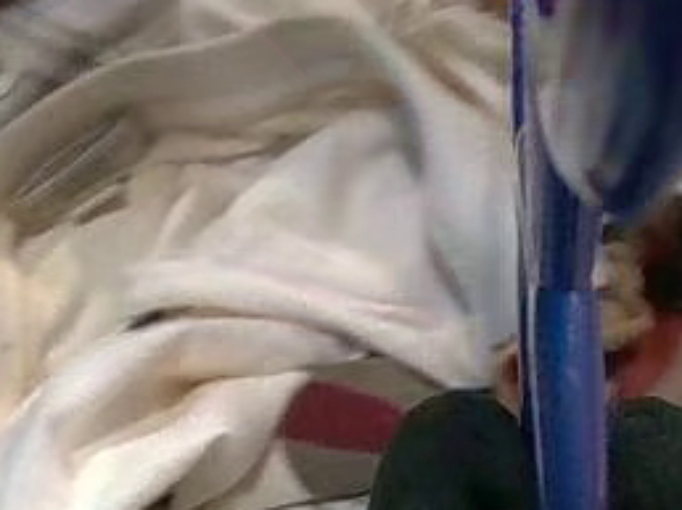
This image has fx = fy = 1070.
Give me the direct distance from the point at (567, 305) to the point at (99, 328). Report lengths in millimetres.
226 mm
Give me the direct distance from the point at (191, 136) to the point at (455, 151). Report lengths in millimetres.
81 mm
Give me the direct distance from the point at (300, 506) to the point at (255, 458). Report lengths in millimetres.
17 mm
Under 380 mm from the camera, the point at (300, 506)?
yes
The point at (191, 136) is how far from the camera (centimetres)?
31.2 cm
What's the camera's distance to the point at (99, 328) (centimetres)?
28.1 cm
